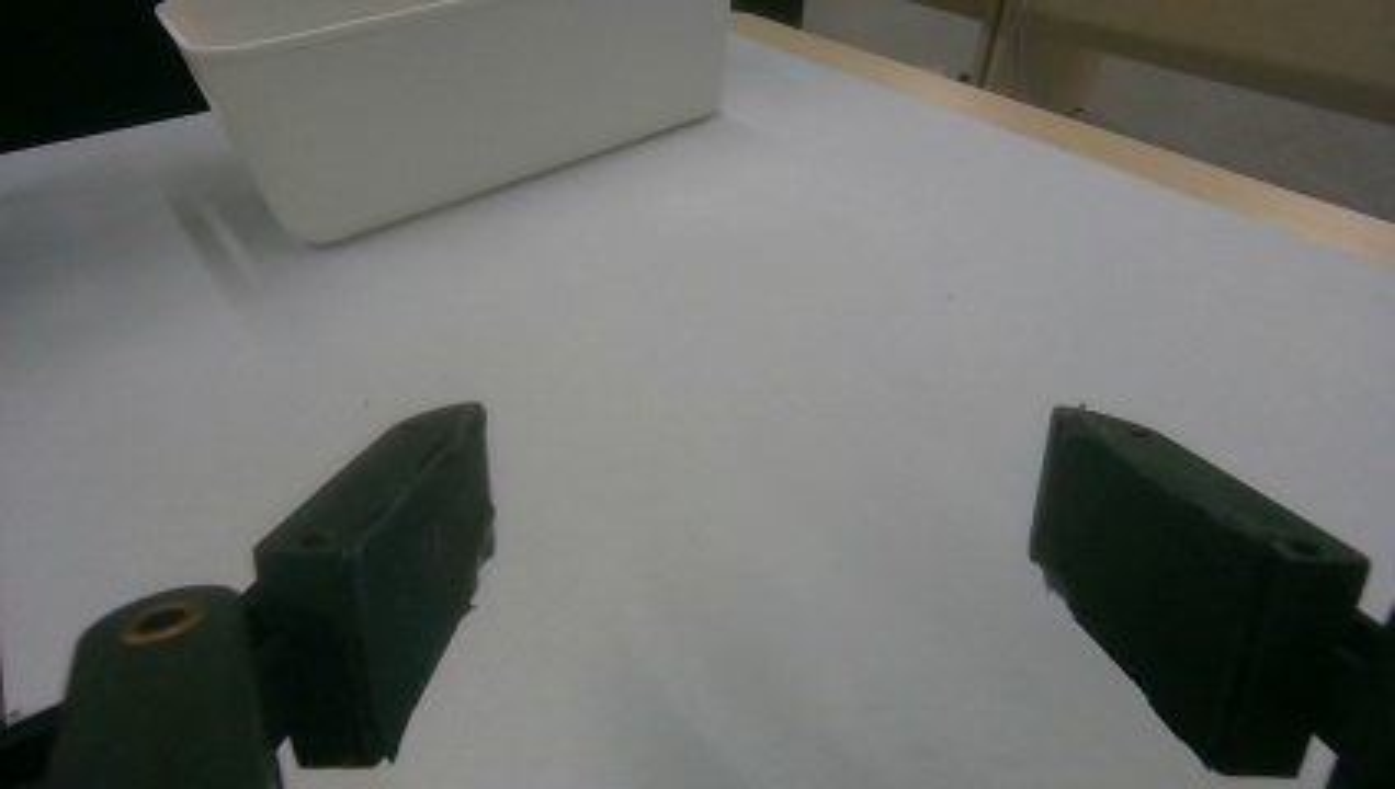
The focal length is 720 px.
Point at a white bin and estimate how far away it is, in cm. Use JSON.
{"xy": [393, 103], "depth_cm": 32.2}
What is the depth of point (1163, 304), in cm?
30.4
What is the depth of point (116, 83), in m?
0.491
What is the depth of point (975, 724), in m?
0.180
